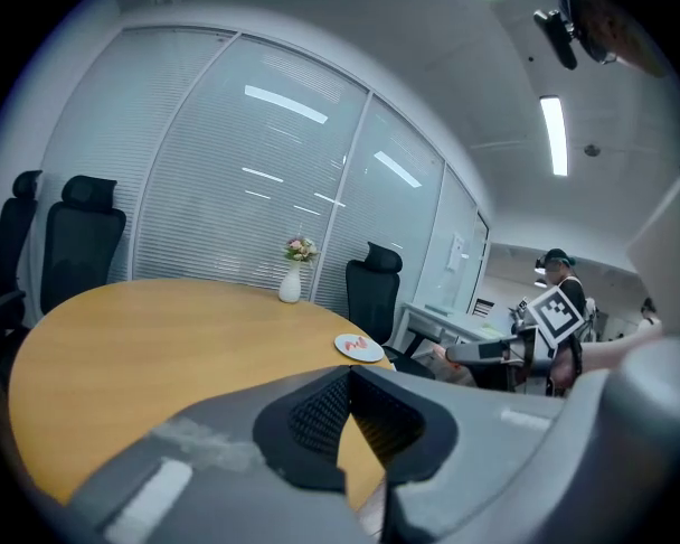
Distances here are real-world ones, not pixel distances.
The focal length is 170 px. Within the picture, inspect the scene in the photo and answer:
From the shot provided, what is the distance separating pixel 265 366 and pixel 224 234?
751 mm

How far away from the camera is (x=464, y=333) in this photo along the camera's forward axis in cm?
104.3

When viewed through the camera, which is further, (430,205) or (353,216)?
(430,205)

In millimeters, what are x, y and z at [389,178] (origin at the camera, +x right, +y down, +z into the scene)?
(378, -719, 1175)

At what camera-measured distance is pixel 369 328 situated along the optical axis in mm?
1047

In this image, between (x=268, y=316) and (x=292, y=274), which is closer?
(x=268, y=316)

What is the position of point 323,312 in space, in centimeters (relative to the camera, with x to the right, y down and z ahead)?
(-7.3, 18.4, 74.4)

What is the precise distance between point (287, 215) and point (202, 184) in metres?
0.483

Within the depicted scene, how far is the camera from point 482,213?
2136 millimetres

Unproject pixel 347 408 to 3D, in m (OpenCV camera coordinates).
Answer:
(0.005, 0.089, 0.092)

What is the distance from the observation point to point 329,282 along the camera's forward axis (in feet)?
3.616

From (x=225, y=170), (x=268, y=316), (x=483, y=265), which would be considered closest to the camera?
(x=268, y=316)

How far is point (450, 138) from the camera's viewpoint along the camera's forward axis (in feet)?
4.918

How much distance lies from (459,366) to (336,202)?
3.343ft

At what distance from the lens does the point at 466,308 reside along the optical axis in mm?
2522

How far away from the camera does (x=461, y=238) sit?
1.900 metres

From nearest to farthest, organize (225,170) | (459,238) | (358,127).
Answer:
(225,170) → (358,127) → (459,238)

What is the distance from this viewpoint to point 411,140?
121.1 centimetres

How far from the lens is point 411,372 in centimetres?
88.2

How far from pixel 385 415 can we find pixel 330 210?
1054 mm

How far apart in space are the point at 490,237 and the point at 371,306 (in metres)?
3.076

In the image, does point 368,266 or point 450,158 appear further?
point 450,158

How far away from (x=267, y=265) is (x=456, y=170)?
2228mm
